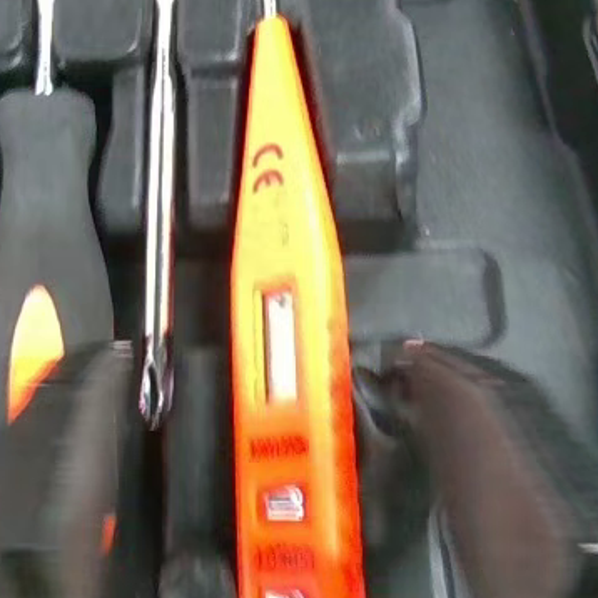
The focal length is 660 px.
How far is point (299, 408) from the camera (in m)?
0.098
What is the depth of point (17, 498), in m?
0.070
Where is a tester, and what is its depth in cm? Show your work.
Pixel: (289, 348)
Edges: (232, 311), (346, 308)
Span in pixels = √((346 - 232)² + (311 - 308)²) = 114 px
True span ≈ 1.8 cm
Distance from the camera = focal length · true span / span in pixels = 660 · 1.8 / 114 = 10.4 cm
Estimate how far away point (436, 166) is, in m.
0.129
